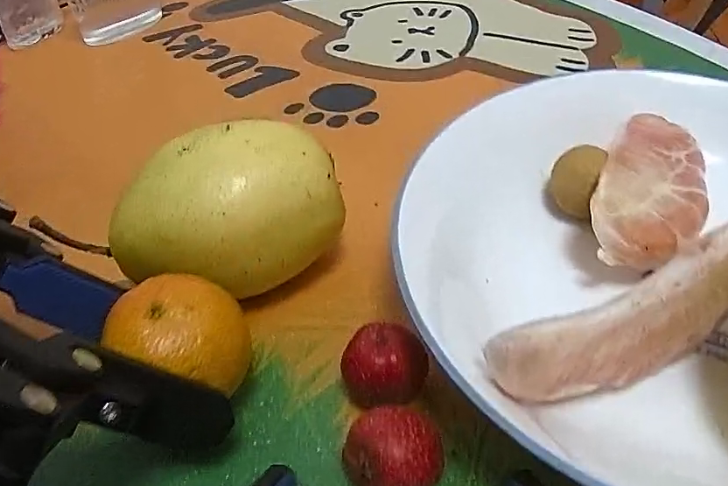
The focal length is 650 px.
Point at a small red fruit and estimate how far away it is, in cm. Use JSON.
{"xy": [390, 455], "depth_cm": 15.6}
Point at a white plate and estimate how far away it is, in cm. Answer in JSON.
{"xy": [677, 447], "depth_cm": 16.5}
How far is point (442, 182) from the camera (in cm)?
21.1
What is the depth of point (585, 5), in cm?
41.2
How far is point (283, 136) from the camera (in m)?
0.201
